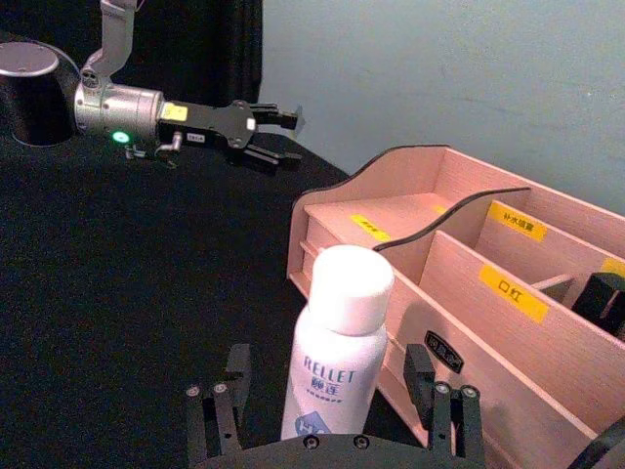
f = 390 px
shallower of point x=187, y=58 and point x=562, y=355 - Point x=562, y=355
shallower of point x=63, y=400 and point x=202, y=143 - Point x=63, y=400
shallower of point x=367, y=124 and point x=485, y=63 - Point x=485, y=63
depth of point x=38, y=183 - 0.535 metres
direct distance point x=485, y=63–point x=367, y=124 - 0.237 metres
